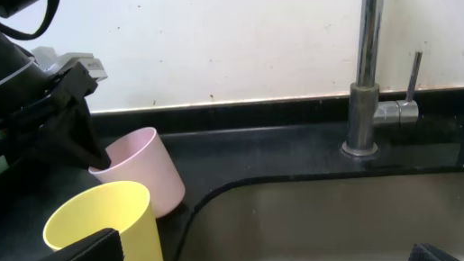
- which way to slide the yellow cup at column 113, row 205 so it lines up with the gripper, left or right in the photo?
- right
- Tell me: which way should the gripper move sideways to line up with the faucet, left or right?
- right
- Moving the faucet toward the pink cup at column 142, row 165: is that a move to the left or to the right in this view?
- left
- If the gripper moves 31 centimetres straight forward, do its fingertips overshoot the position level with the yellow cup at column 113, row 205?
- yes
